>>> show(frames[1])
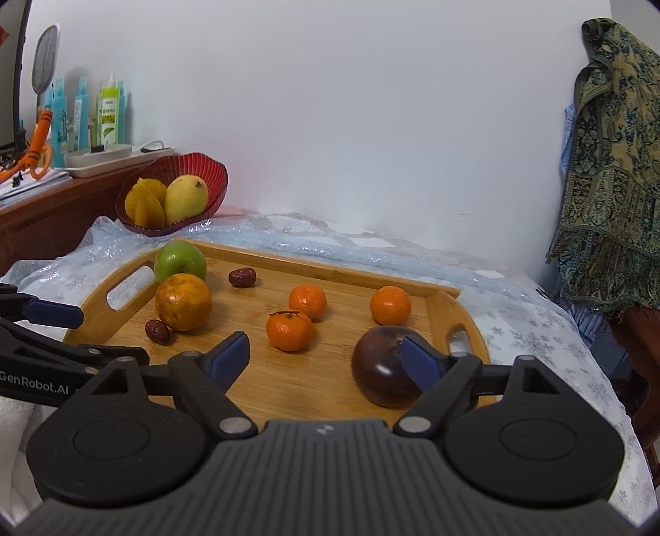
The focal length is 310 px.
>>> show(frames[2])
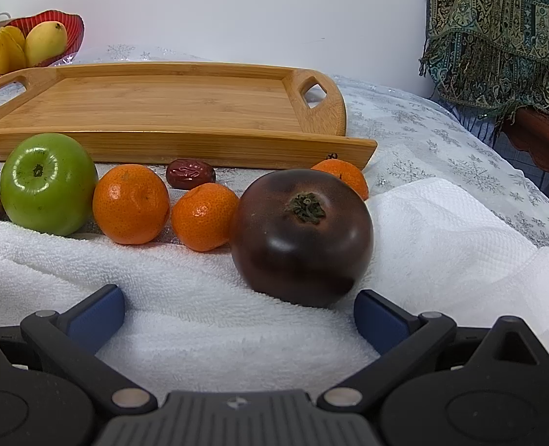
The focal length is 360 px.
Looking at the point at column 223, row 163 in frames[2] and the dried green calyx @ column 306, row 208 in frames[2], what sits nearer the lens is the dried green calyx @ column 306, row 208 in frames[2].
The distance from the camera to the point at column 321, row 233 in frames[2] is 0.142 meters.
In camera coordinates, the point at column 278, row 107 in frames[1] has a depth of 0.601 meters.
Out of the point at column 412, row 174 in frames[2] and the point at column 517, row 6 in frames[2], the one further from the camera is the point at column 517, row 6 in frames[2].
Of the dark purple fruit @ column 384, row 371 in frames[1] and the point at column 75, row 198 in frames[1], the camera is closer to the dark purple fruit @ column 384, row 371 in frames[1].
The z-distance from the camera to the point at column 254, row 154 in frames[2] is 0.239 meters.
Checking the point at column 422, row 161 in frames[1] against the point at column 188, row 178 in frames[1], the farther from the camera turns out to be the point at column 422, row 161 in frames[1].
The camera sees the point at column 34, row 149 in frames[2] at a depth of 0.153 meters.
